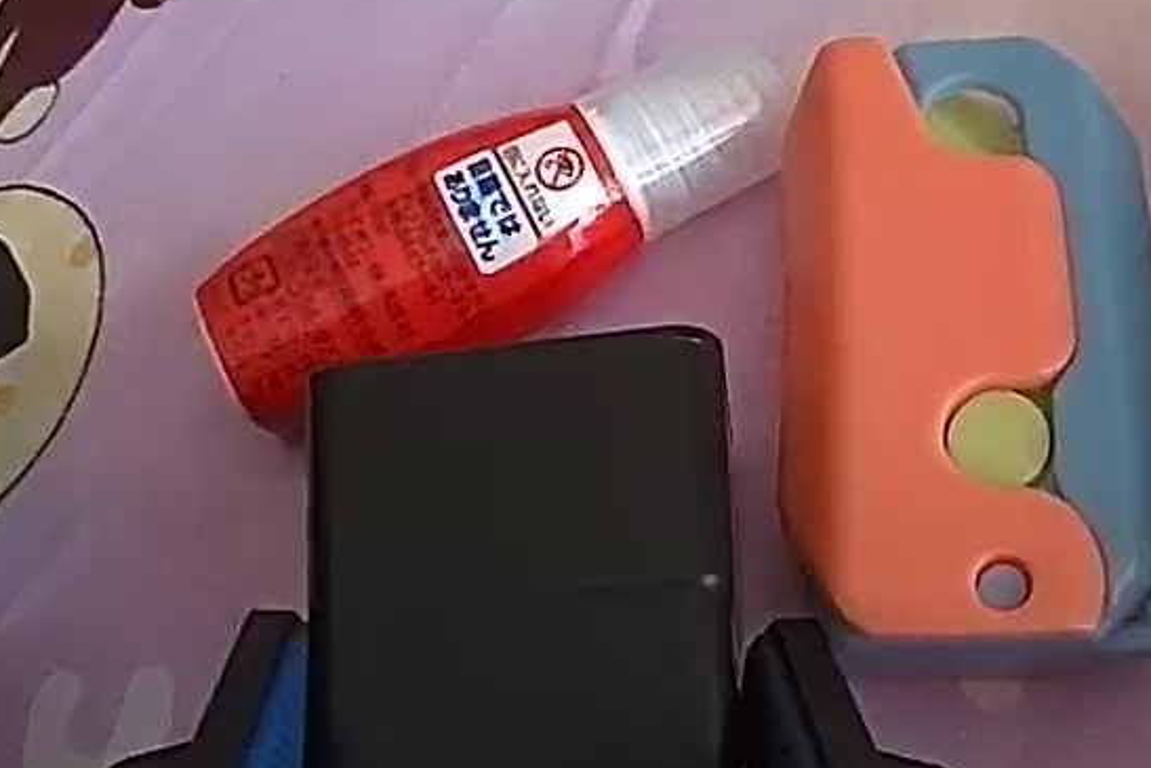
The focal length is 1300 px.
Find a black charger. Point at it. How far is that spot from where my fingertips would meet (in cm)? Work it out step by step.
Where the fingertips would meet: pixel (529, 667), depth ≈ 12.9 cm
Black charger: pixel (520, 609), depth ≈ 11.2 cm
Ahead = object depth − fingertip depth = 11.2 − 12.9 = -1.7 cm
Right of the fingertips ≈ -0.1 cm
Down from the fingertips ≈ -1.0 cm
Straight-line distance = √(ahead² + right² + down²) = √((-1.7)² + (-0.1)² + (-1.0)²) = 2.0 cm
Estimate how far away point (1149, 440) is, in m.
0.114
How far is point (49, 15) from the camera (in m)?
0.212
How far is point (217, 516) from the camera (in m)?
0.156
